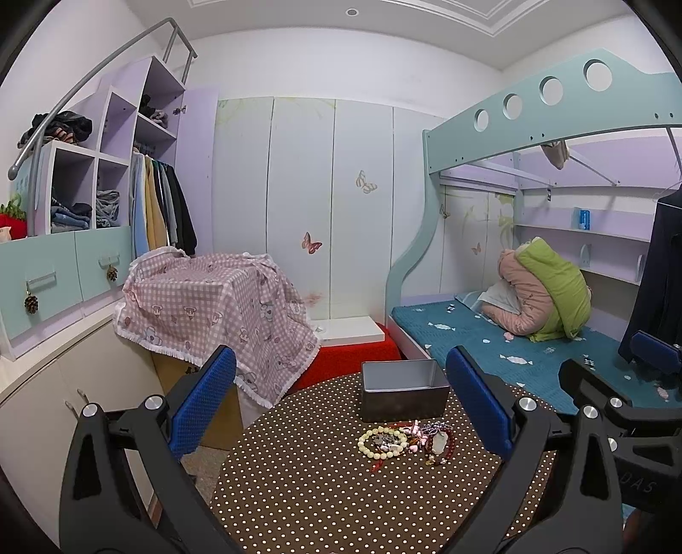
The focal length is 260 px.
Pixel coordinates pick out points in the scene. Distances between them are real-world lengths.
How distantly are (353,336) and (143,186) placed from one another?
4.324 feet

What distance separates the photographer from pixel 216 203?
4.684 ft

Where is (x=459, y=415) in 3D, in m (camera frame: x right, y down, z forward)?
(0.205, 0.244, 0.371)

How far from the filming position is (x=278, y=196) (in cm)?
149.9

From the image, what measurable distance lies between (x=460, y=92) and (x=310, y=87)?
1176 millimetres

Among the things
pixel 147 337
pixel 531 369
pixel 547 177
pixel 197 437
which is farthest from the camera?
pixel 547 177

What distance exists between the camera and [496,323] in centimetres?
138.8

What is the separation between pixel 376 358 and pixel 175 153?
170.2 cm

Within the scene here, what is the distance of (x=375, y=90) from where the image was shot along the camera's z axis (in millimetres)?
1457

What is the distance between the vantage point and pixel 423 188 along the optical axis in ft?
5.381

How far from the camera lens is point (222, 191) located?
55.99 inches

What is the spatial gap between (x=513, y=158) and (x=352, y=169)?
1.407 meters

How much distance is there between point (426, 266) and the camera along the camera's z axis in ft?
5.719

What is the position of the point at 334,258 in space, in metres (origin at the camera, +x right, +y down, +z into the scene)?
(-0.038, -0.097, 1.637)

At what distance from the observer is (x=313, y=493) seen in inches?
9.47

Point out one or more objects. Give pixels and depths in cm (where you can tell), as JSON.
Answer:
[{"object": "teal bed", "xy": [533, 354], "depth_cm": 99.3}, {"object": "pink checked cloth", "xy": [213, 307], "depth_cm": 81.8}, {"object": "dark red strand", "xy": [443, 448]}, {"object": "open grey metal box", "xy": [405, 396], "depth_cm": 36.7}]

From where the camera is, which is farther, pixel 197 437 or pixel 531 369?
pixel 531 369

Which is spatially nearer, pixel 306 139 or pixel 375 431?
pixel 375 431
